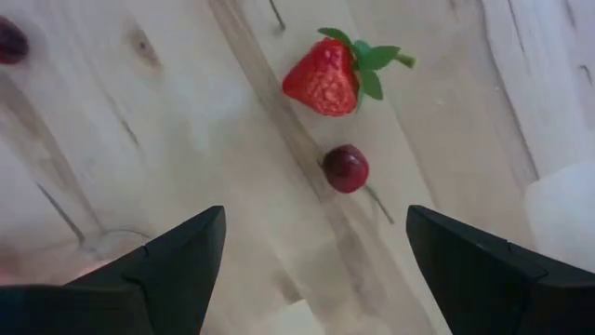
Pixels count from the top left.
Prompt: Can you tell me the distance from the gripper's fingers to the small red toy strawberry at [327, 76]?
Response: 55 mm

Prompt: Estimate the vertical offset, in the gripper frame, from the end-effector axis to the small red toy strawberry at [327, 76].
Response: up by 47 mm

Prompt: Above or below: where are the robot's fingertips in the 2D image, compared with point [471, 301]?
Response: above

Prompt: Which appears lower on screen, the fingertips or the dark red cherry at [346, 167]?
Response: the fingertips

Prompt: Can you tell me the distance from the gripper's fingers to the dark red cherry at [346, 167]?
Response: 36 mm

